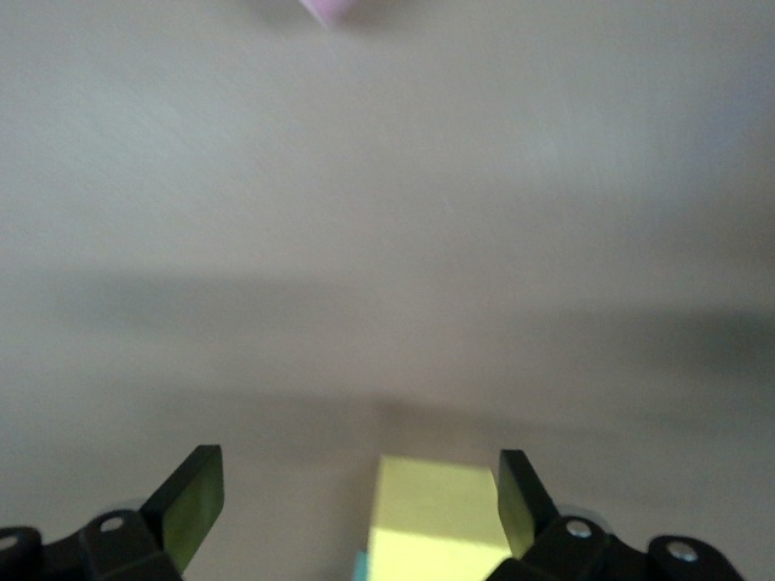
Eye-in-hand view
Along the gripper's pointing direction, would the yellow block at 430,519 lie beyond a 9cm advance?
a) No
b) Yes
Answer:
a
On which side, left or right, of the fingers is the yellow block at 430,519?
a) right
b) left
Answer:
a
